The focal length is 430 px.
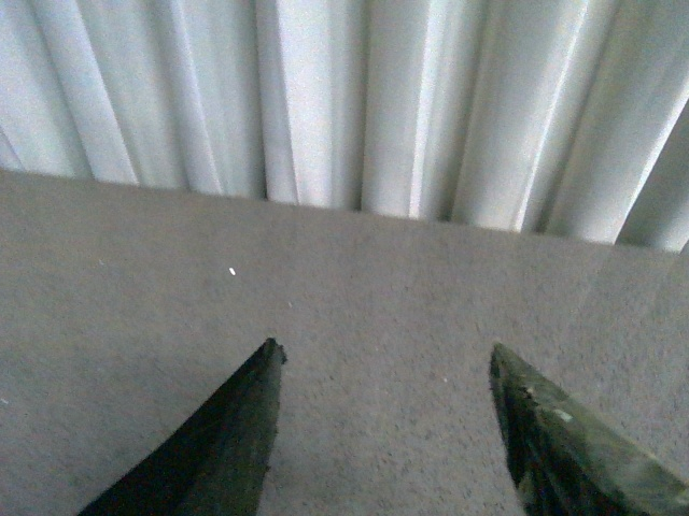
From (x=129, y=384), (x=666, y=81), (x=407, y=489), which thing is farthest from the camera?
(x=666, y=81)

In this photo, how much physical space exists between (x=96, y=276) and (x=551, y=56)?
53.3 cm

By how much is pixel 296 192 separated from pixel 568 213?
1.186ft

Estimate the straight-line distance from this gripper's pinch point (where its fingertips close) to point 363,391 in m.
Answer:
0.263

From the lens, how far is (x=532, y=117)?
1.572 ft

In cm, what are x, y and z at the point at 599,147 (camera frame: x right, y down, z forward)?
(29.3, -13.4, 48.9)

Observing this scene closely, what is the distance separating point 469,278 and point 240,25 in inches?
15.59

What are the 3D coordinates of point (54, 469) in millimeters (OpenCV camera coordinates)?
(-196, 139, 288)

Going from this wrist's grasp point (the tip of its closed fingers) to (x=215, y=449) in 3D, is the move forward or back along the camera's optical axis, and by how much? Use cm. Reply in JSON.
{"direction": "back", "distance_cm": 3.6}

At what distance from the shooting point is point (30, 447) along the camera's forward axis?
0.300m

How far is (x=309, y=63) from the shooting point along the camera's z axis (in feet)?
1.609

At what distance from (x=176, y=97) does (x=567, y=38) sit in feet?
1.504

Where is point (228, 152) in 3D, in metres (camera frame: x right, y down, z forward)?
(-0.161, -0.156, 0.597)

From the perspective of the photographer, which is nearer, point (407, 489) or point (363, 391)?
point (407, 489)

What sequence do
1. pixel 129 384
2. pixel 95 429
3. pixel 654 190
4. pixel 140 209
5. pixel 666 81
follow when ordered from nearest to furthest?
pixel 95 429 → pixel 129 384 → pixel 666 81 → pixel 654 190 → pixel 140 209

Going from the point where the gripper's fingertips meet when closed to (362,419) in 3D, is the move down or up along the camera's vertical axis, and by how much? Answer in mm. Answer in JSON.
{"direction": "down", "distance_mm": 98}

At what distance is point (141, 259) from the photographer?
495 millimetres

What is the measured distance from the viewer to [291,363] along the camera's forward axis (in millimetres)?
373

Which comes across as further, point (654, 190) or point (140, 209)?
point (140, 209)

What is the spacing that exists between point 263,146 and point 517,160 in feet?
1.083

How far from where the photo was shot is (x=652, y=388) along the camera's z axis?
0.364m

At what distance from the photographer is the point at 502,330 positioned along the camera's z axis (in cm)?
41.8

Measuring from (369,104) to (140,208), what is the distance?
1.133 ft

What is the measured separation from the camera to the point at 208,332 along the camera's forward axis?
0.401 meters

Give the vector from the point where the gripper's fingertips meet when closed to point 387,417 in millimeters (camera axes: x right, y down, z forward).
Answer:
(24, 97, 229)

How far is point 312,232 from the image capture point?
1.847 ft

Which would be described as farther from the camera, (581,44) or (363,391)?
(581,44)
